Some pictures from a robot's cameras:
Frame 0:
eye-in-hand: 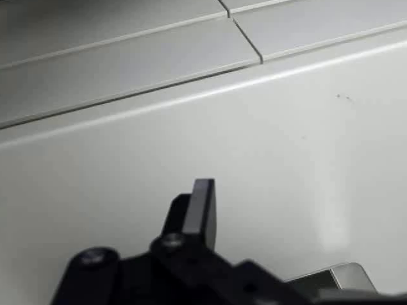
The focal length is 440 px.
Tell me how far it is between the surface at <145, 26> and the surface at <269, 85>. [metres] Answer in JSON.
{"estimate_m": 0.212}
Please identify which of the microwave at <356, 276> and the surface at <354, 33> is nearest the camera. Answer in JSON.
{"estimate": "surface at <354, 33>"}
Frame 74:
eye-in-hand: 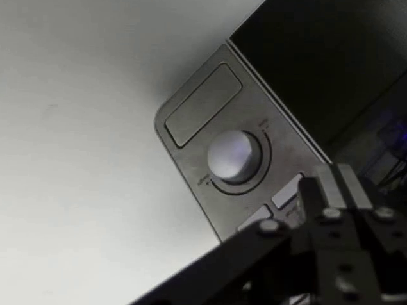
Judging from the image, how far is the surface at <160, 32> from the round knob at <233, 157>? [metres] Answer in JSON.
{"estimate_m": 0.093}
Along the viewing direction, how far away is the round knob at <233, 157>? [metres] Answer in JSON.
{"estimate_m": 0.251}
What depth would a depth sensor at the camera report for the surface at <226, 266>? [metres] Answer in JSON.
{"estimate_m": 0.104}
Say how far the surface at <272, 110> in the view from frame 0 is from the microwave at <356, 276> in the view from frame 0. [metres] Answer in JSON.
{"estimate_m": 0.251}
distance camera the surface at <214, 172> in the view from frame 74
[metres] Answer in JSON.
{"estimate_m": 0.256}
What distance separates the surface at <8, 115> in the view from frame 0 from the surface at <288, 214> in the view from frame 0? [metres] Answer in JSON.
{"estimate_m": 0.305}
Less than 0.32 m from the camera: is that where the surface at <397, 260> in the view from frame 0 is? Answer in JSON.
{"estimate": false}
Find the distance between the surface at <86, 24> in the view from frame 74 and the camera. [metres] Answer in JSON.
{"estimate_m": 0.251}
